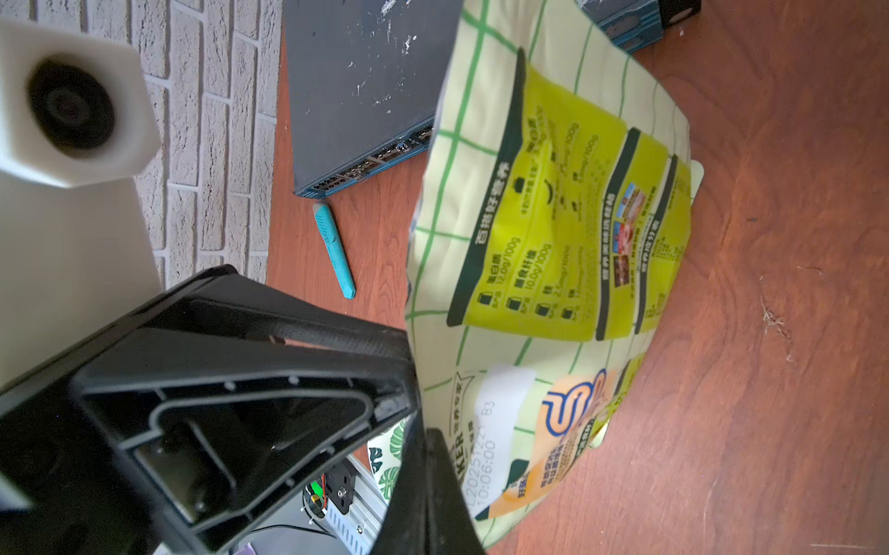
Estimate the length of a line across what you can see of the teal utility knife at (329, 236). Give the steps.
Physical size ≈ 15.2 cm
Edges: (318, 202), (350, 299)
Apparent size = √((350 − 318)² + (299 − 202)²) = 102 px
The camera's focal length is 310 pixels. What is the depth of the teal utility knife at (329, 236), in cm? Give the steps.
Distance from the camera = focal length × physical size / apparent size = 310 × 15.2 / 102 = 46.2 cm
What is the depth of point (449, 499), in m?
0.07
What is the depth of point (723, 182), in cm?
19.8
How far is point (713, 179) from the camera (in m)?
0.20
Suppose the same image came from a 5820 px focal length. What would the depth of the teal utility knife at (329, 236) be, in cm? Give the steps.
Distance from the camera = focal length × physical size / apparent size = 5820 × 15.2 / 102 = 867.3 cm
